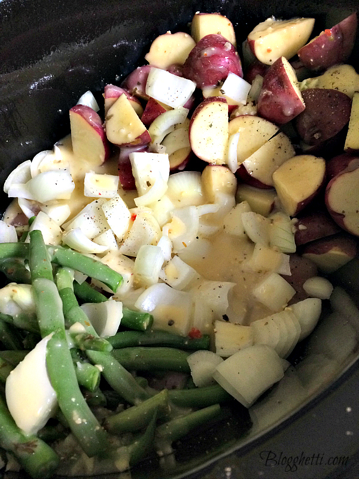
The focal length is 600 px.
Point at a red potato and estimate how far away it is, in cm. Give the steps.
Pixel: (280, 94)
Endpoints: (279, 124), (282, 56)
Size in the image = √((282 - 279)² + (124 - 56)²) = 68 px
Real size ≈ 4.0 cm
Depth = focal length · real size / size in the image = 600 · 4.0 / 68 = 35.3 cm
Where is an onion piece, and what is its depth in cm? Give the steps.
Pixel: (249, 373)
Endpoints: (222, 387), (280, 358)
Size in the image = √((280 - 222)² + (387 - 358)²) = 65 px
Real size ≈ 3.1 cm
Depth = focal length · real size / size in the image = 600 · 3.1 / 65 = 28.6 cm
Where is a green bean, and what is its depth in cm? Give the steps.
Pixel: (157, 340)
Endpoints: (107, 337), (209, 342)
Size in the image = √((209 - 107)² + (342 - 337)²) = 102 px
Real size ≈ 5.3 cm
Depth = focal length · real size / size in the image = 600 · 5.3 / 102 = 31.2 cm
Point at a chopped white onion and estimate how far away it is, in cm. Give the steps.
Pixel: (169, 88)
Endpoints: (147, 79), (190, 96)
Size in the image = √((190 - 147)² + (96 - 79)²) = 46 px
Real size ≈ 2.9 cm
Depth = focal length · real size / size in the image = 600 · 2.9 / 46 = 37.8 cm
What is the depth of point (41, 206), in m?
0.374
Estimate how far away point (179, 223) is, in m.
0.363
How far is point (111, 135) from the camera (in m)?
0.377
